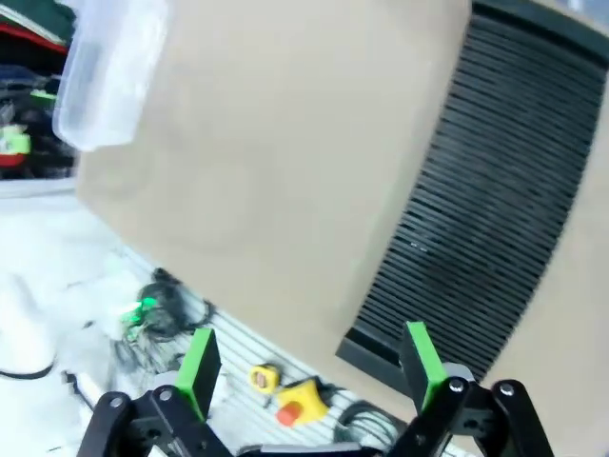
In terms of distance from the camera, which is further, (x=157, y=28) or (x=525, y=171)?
(x=157, y=28)

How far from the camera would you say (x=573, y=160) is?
28.2 cm

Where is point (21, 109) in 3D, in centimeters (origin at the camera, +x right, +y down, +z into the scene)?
(-140.9, -62.6, 119.4)

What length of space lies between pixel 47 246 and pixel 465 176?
1938 millimetres

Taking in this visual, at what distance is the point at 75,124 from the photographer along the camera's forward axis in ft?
1.925

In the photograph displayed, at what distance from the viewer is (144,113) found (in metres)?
0.584

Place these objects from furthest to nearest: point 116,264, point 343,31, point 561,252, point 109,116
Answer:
1. point 116,264
2. point 109,116
3. point 343,31
4. point 561,252

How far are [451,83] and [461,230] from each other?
16.6cm

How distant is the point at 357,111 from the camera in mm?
407

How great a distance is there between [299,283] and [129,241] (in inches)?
15.44

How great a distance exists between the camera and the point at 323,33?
16.26 inches

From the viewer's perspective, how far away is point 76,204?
1637 millimetres

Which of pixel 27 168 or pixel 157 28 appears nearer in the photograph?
pixel 157 28

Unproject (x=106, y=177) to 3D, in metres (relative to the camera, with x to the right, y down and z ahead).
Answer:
(-0.439, -0.129, 0.662)

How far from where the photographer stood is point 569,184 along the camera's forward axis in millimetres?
287

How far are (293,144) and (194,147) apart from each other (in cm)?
18.5

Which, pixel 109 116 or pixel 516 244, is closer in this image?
pixel 516 244

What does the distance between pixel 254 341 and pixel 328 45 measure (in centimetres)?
57.2

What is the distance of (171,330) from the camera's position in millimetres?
776

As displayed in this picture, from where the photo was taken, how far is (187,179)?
544mm

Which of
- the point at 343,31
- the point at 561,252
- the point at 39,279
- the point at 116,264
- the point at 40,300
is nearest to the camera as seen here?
the point at 561,252

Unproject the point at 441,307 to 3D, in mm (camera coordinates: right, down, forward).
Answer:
(155, 82, 366)

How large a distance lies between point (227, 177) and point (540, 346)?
486 millimetres
